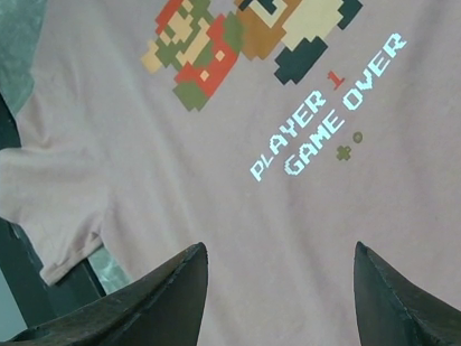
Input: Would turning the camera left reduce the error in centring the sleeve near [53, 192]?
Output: yes
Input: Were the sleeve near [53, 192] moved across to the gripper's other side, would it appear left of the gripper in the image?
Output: no
